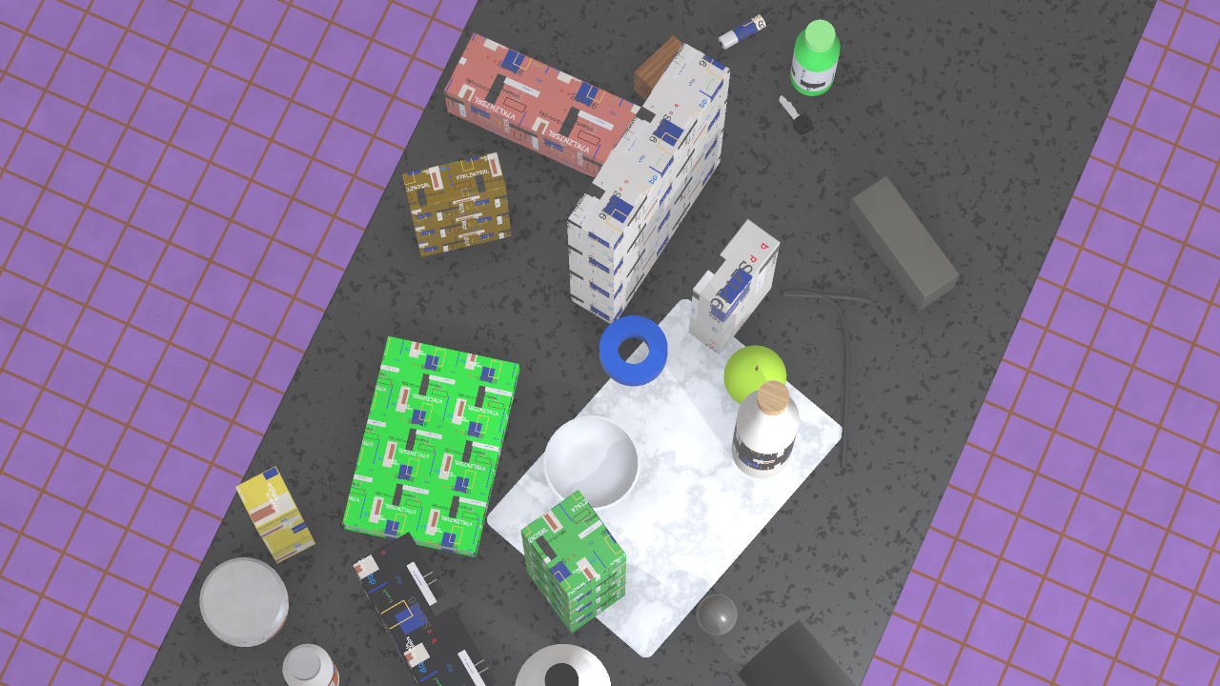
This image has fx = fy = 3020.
Input: Find the depth of the can @ (x=244, y=602). Reply in plain English.
Output: Its depth is about 2.96 m.
Input: Depth of the box @ (x=274, y=514) from the viewer? Reply in plain English.
Output: Around 2.83 m.
Input: Between the bowl @ (x=592, y=461) and point (x=147, y=655), what's closest to the camera? Reply in plain English.
Output: The bowl @ (x=592, y=461).
Input: what's the real distance the box @ (x=274, y=514) to point (x=17, y=225)
Reply in plain English.
Output: Estimated: 1.21 m.
Input: Tell me how far into the scene the key @ (x=798, y=118) sits, measured from the camera. Reply in plain English.
Output: Around 3.11 m.
Input: Point (x=17, y=225) further away than point (x=442, y=246)?
Output: Yep
Input: Could you estimate how far point (x=443, y=523) is from the camera? Reply in plain English.
Output: The camera is 2.99 m from point (x=443, y=523).
Input: Please determine how far apart the bowl @ (x=592, y=461) and the can @ (x=244, y=602) are. Reply in plain English.
Output: Estimated: 0.37 m.
